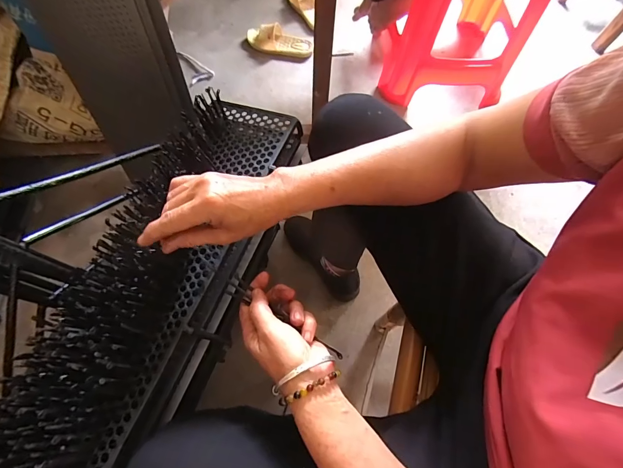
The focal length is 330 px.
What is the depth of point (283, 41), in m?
1.094
